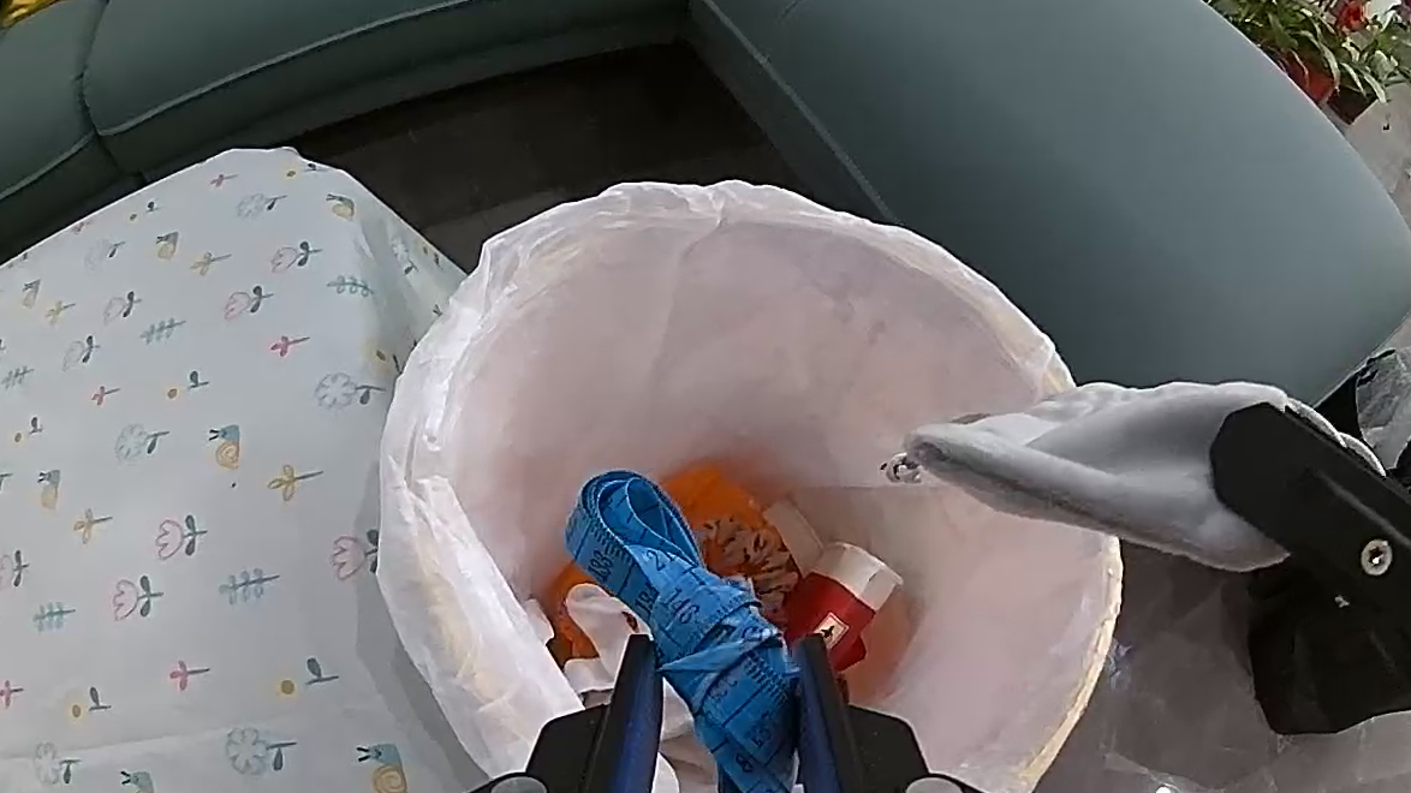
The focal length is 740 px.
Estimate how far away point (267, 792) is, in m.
0.183
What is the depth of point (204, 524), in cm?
21.9
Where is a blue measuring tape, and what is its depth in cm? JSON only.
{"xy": [722, 655], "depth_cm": 11.2}
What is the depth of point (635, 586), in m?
0.118
